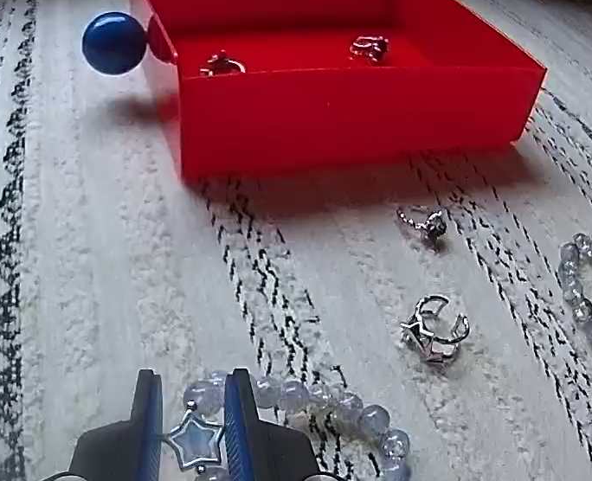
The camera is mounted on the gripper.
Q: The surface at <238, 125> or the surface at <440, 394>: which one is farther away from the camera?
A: the surface at <238, 125>
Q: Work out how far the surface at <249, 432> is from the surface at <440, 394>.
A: about 9.9 cm
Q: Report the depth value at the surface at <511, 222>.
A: about 24.4 cm
